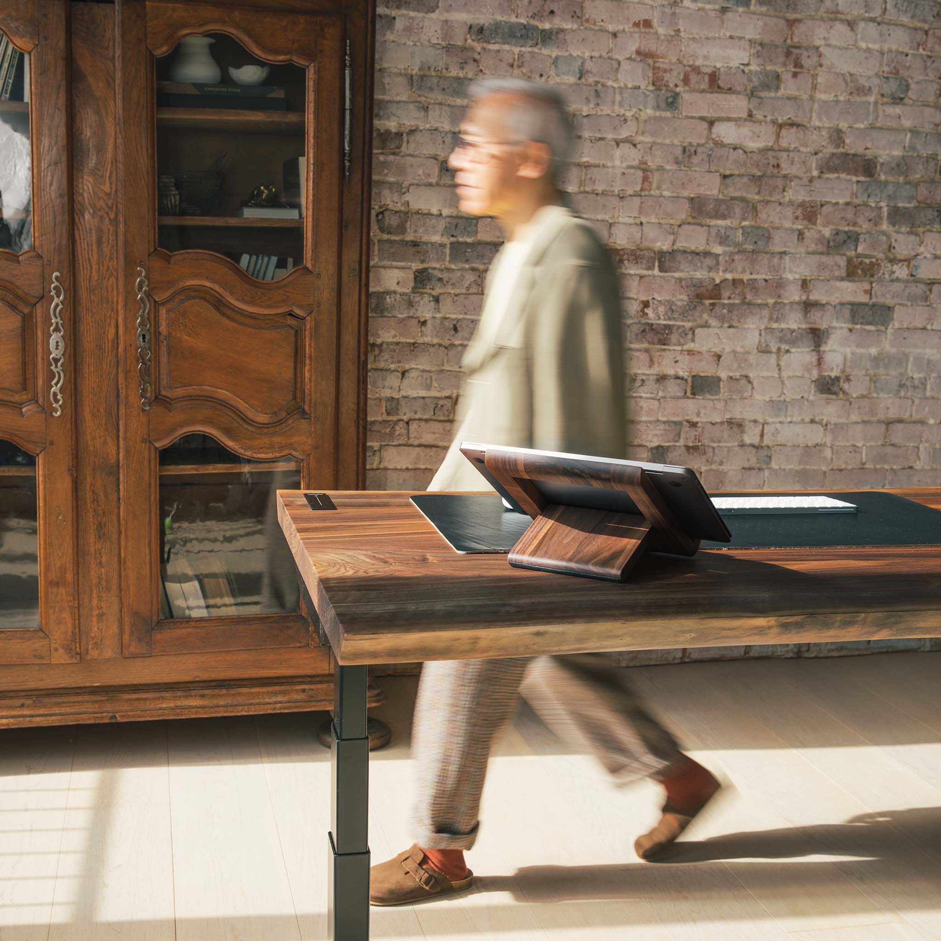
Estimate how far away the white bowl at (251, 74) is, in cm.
250.4
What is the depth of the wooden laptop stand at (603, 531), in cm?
151.7
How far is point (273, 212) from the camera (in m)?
2.57
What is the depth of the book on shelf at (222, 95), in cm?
250.2
